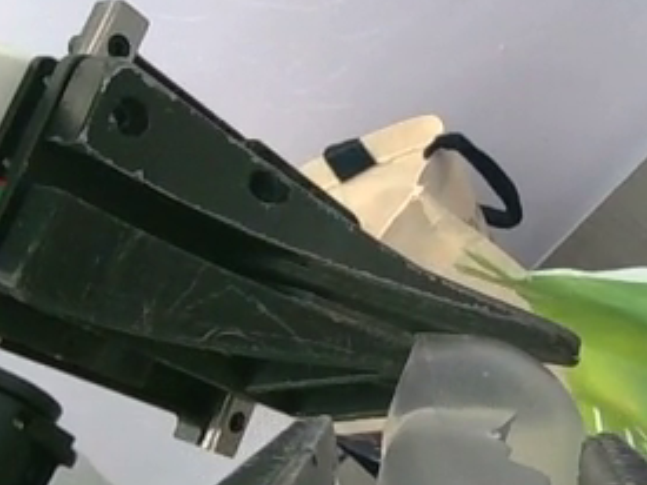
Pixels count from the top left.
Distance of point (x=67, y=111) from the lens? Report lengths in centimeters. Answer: 19.8
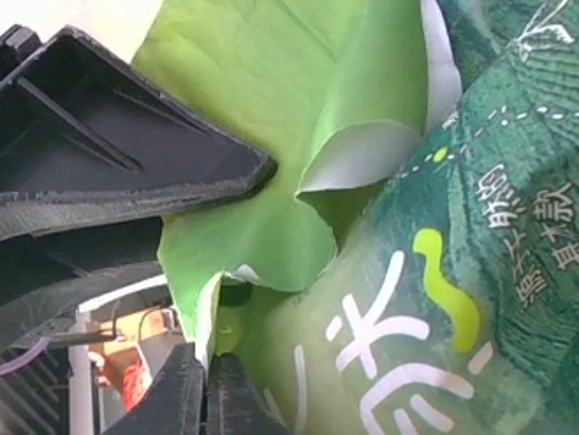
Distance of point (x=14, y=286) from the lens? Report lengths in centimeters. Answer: 21.5
